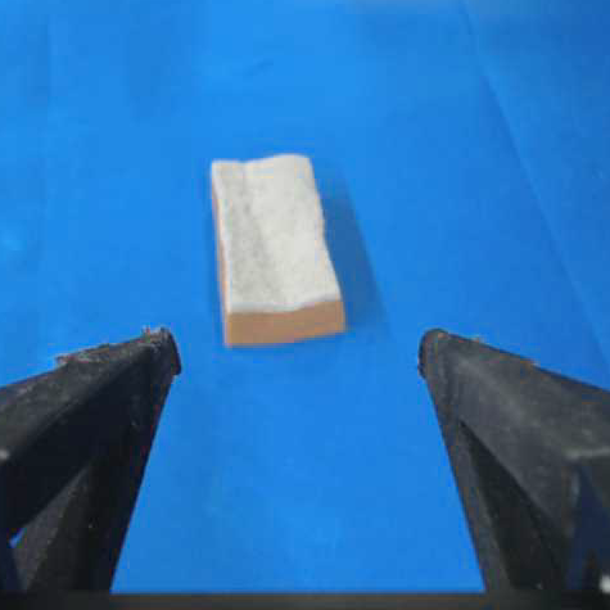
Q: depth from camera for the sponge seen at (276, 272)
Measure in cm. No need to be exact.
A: 41 centimetres
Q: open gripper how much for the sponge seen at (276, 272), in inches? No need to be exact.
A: 2 inches
